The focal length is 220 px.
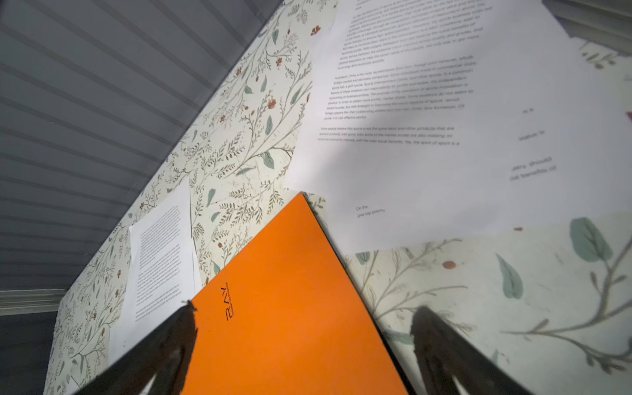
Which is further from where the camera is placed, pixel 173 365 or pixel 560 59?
pixel 560 59

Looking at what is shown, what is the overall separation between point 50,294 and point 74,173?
487mm

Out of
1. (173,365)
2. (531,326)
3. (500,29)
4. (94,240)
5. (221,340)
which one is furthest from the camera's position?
(94,240)

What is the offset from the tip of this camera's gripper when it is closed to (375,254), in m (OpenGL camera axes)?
(0.064, -0.002, -0.104)

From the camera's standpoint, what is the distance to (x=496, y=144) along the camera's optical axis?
16.7cm

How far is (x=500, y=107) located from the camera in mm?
172

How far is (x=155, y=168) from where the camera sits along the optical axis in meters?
0.573

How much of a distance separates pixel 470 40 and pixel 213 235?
0.371m

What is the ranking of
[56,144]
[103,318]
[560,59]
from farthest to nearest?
1. [103,318]
2. [56,144]
3. [560,59]

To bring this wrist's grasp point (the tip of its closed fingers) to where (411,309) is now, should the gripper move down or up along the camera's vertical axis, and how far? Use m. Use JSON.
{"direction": "down", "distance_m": 0.035}

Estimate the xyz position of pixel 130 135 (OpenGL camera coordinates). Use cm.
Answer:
(-38.7, 11.9, -49.3)

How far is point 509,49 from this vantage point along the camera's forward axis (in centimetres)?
17.9

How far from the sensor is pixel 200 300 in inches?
12.21

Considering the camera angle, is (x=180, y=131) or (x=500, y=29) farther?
(x=180, y=131)

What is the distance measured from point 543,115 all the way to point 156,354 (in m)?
0.251

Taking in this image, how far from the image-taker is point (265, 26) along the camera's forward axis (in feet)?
1.364

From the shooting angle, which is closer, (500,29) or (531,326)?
(531,326)

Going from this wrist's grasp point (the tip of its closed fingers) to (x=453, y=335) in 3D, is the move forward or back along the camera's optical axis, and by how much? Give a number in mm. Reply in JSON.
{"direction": "back", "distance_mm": 19}

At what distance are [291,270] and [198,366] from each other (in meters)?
0.179

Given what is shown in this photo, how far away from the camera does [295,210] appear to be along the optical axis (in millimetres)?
258

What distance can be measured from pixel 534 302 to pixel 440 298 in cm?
5.0

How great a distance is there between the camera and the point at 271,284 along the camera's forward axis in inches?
9.89

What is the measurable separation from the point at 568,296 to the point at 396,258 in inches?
3.78

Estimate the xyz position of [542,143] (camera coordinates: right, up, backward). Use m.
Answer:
(0.164, 0.032, -0.153)

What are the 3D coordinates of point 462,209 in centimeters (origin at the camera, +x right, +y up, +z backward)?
(12.0, -1.2, -16.9)

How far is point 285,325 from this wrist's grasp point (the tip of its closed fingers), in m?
0.156

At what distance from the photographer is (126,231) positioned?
53.2 centimetres
